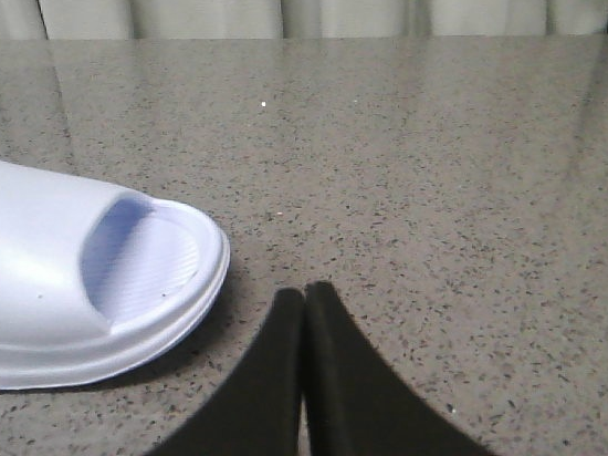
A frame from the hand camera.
Depth-wise, along the approach, the slipper lies in front of the fingers by 6 cm.
To be in line with the slipper, the fingertips should slide 8 cm to the left.
